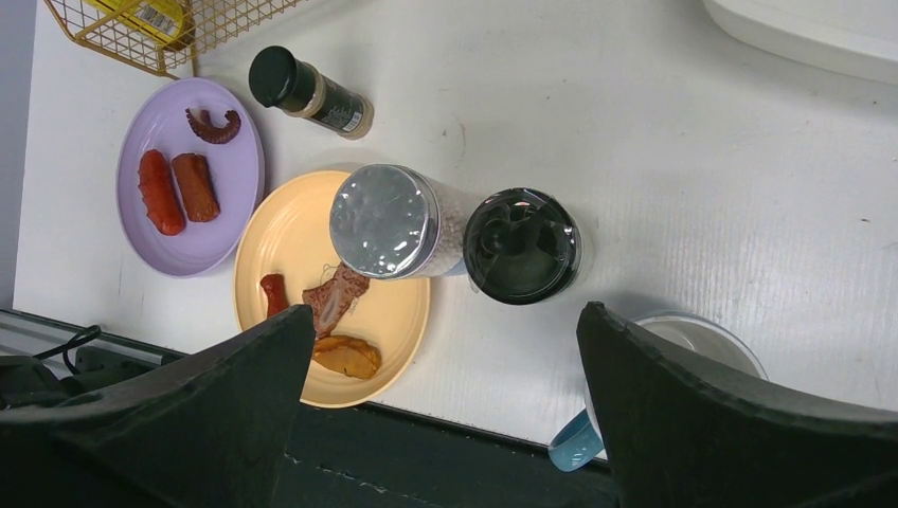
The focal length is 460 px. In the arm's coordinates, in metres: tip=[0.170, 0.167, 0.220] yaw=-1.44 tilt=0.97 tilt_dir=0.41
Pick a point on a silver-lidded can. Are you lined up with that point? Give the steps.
Silver-lidded can: at (400, 214)
Where the gripper would land, going straight down: (517, 298)
Error right in the image ≈ -0.047 m
Error up in the image ≈ 0.042 m
Image right, in the arm's axes = (cos(yaw), sin(yaw)) = (cos(-1.44), sin(-1.44)) = (0.130, -0.991)
Image up, in the arm's axes = (-sin(yaw), cos(yaw)) = (0.991, 0.130)
Move = error right × image right + error up × image up = -0.047 × (0.130, -0.991) + 0.042 × (0.991, 0.130) = (0.036, 0.052) m
New position = tip + move = (0.170, 0.167) + (0.036, 0.052) = (0.206, 0.219) m
Length of the move = √(0.036² + 0.052²) = 0.063 m
Lined up (within 0.02 m)? 0.063 ≥ 0.02, so no
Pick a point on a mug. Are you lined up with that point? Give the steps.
Mug: at (697, 333)
Where the gripper would land, going straight down: (517, 298)
Error right in the image ≈ 0.085 m
Error up in the image ≈ -0.017 m
Image right, in the arm's axes = (cos(yaw), sin(yaw)) = (cos(-1.44), sin(-1.44)) = (0.130, -0.991)
Image up, in the arm's axes = (-sin(yaw), cos(yaw)) = (0.991, 0.130)
Move = error right × image right + error up × image up = 0.085 × (0.130, -0.991) + (-0.017) × (0.991, 0.130) = (-0.006, -0.086) m
New position = tip + move = (0.170, 0.167) + (-0.006, -0.086) = (0.164, 0.081) m
Length of the move = √((-0.006)² + (-0.086)²) = 0.086 m
Lined up (within 0.02 m)? 0.086 ≥ 0.02, so no
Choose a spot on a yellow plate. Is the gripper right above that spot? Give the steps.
Yellow plate: at (285, 248)
Where the gripper would land, going straight down: (517, 298)
Error right in the image ≈ -0.246 m
Error up in the image ≈ 0.039 m
Image right, in the arm's axes = (cos(yaw), sin(yaw)) = (cos(-1.44), sin(-1.44)) = (0.130, -0.991)
Image up, in the arm's axes = (-sin(yaw), cos(yaw)) = (0.991, 0.130)
Move = error right × image right + error up × image up = -0.246 × (0.130, -0.991) + 0.039 × (0.991, 0.130) = (0.007, 0.249) m
New position = tip + move = (0.170, 0.167) + (0.007, 0.249) = (0.177, 0.416) m
Length of the move = √(0.007² + 0.249²) = 0.249 m
Lined up (within 0.02 m)? 0.249 ≥ 0.02, so no
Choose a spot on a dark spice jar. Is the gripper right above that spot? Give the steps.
Dark spice jar: at (288, 85)
Where the gripper would land, going straight down: (517, 298)
Error right in the image ≈ -0.156 m
Error up in the image ≈ 0.142 m
Image right, in the arm's axes = (cos(yaw), sin(yaw)) = (cos(-1.44), sin(-1.44)) = (0.130, -0.991)
Image up, in the arm's axes = (-sin(yaw), cos(yaw)) = (0.991, 0.130)
Move = error right × image right + error up × image up = -0.156 × (0.130, -0.991) + 0.142 × (0.991, 0.130) = (0.120, 0.173) m
New position = tip + move = (0.170, 0.167) + (0.120, 0.173) = (0.290, 0.340) m
Length of the move = √(0.120² + 0.173²) = 0.211 m
Lined up (within 0.02 m)? 0.211 ≥ 0.02, so no
